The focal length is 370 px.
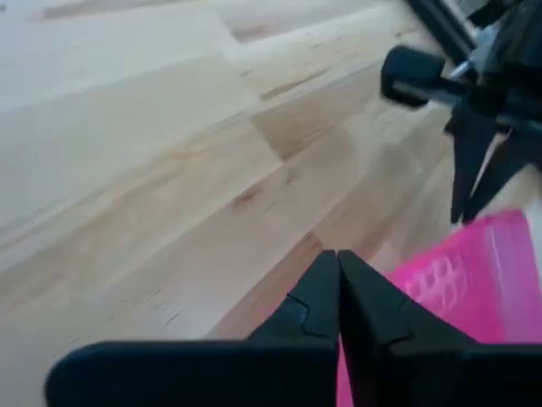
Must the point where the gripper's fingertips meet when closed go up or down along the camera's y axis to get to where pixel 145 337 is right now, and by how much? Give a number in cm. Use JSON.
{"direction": "down", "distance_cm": 3.8}

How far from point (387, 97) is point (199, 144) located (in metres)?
0.168

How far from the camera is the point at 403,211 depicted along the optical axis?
0.953 feet

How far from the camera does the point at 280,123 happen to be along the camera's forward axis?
264 mm

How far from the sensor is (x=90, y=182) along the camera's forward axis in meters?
0.183

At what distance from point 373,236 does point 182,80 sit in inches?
6.55

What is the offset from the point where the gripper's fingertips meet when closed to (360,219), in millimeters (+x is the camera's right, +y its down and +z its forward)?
(45, -8, 154)

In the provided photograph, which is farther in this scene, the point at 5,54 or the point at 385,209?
the point at 385,209

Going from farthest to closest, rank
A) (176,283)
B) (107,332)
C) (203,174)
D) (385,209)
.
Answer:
(385,209)
(203,174)
(176,283)
(107,332)

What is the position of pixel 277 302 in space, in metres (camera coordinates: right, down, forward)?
(0.004, 0.054, 0.200)

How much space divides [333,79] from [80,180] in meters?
0.225

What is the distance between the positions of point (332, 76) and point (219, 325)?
9.34 inches

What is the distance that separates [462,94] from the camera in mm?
249

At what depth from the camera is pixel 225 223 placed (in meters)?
0.208

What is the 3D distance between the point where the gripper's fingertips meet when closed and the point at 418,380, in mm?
61

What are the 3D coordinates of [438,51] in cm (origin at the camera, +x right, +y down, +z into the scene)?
(22.9, -20.8, 47.8)

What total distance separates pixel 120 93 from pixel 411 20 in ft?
1.378

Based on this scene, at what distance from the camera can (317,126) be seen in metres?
0.283

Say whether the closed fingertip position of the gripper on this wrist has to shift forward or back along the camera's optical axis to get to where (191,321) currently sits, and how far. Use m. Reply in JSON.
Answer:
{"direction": "forward", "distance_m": 0.069}

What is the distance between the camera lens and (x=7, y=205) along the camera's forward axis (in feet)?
0.534

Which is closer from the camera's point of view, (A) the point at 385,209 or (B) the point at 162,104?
(B) the point at 162,104

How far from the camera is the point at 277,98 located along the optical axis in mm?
274

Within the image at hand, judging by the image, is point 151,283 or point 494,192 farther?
point 494,192

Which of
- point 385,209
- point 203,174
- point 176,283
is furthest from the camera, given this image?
point 385,209

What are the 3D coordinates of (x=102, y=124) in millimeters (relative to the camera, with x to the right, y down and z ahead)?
(-87, -41, 198)

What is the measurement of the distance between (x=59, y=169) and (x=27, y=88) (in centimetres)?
4.5

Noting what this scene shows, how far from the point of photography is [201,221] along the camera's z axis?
0.201 metres
